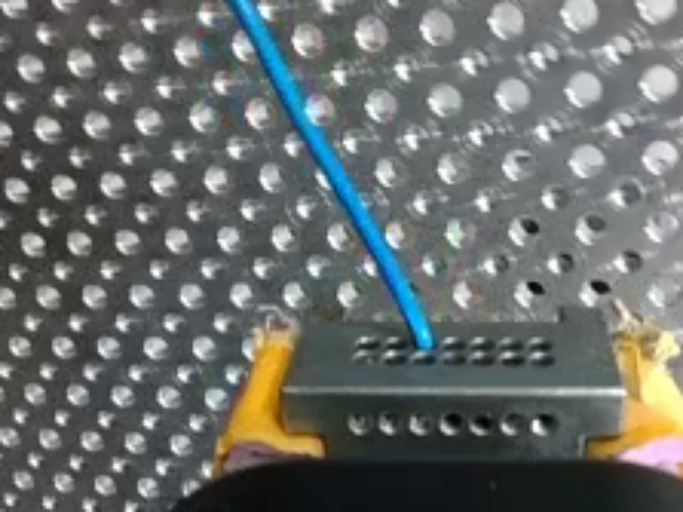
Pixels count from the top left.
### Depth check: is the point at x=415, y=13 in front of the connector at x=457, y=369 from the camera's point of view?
No.

